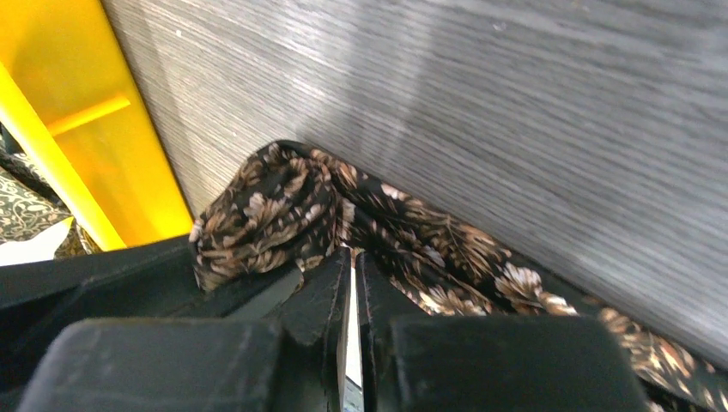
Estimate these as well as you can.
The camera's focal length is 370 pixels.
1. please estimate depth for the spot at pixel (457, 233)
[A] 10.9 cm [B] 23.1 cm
A
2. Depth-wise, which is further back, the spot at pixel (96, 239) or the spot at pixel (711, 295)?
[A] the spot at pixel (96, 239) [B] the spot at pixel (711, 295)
A
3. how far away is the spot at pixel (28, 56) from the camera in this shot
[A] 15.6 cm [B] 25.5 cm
A
